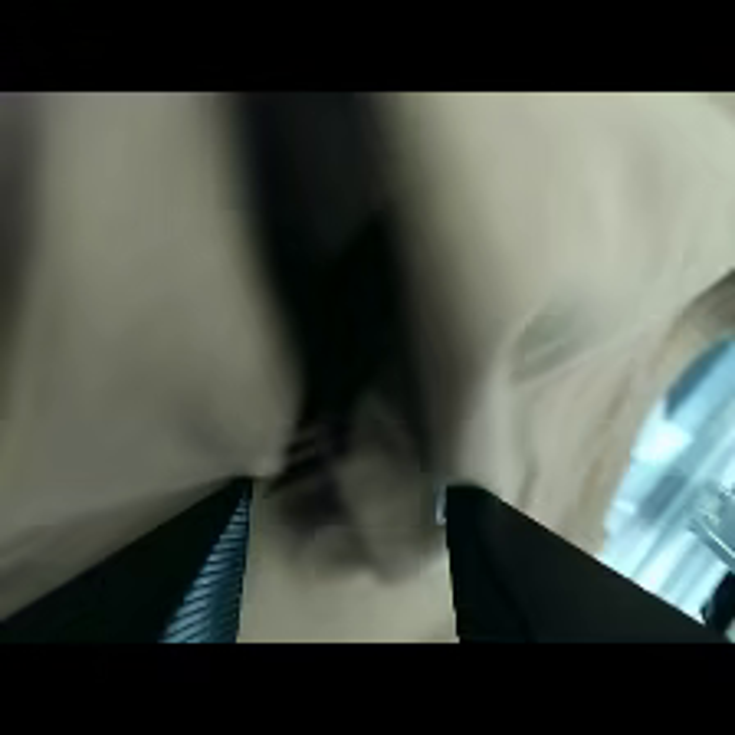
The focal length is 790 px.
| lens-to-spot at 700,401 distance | 18 inches |
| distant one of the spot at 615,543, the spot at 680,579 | the spot at 680,579 |
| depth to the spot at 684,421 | 18 inches |
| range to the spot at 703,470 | 20 inches |
